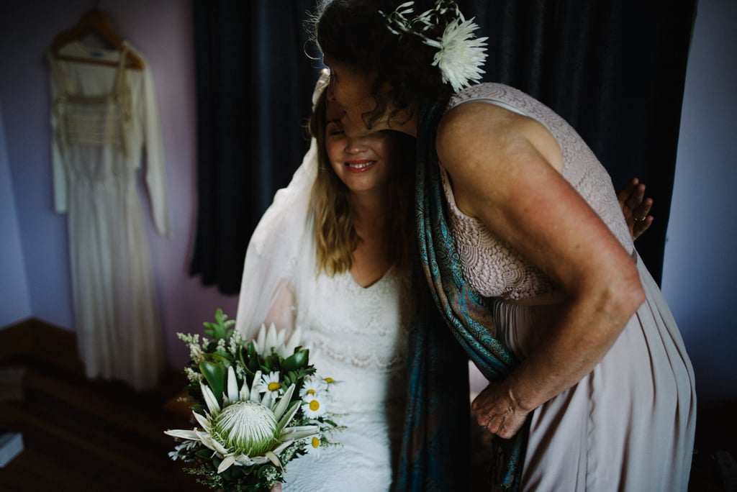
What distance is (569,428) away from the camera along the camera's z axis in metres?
0.88

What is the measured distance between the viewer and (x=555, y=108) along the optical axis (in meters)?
1.36

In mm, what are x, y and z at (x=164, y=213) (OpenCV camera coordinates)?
(-1035, -162, 2539)

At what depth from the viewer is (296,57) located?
6.26ft

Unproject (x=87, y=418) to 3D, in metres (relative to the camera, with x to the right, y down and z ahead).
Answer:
(-1.45, 0.89, 2.59)

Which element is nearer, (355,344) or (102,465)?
(355,344)

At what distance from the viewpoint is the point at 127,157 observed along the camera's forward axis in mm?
2496

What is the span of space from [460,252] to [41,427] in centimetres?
256

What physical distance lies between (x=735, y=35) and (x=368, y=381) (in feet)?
4.18

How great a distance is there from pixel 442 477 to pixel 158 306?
205cm

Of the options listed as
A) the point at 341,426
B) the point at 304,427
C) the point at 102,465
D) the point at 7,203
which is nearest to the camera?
the point at 304,427

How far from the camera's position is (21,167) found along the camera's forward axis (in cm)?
297

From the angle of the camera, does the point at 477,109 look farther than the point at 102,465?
No

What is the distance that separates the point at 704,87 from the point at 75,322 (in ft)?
10.7

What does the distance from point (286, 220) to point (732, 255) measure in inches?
46.4

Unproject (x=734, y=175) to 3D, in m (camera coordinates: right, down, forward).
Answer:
(0.90, -0.17, 1.23)

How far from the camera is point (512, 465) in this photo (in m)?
0.97

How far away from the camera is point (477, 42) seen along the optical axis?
93 centimetres

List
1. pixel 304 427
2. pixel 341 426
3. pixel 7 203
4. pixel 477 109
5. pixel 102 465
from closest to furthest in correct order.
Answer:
1. pixel 477 109
2. pixel 304 427
3. pixel 341 426
4. pixel 102 465
5. pixel 7 203

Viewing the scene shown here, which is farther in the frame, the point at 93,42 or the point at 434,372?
the point at 93,42

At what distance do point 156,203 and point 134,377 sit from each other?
0.97 m

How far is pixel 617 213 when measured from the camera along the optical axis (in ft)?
2.89

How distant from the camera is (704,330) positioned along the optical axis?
1333 millimetres
